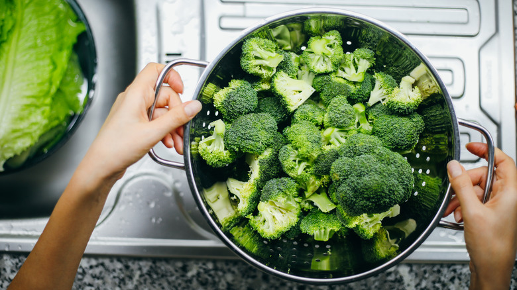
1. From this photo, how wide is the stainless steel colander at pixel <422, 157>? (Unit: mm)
About 265 mm.
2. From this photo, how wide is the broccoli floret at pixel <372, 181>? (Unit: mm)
About 70 mm.
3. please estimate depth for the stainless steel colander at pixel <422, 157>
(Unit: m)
About 0.422 m.
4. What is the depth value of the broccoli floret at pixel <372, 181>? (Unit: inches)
About 14.3 in.
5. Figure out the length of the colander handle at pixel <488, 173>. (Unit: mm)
About 94 mm.
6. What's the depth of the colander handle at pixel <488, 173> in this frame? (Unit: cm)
About 36.9 cm.
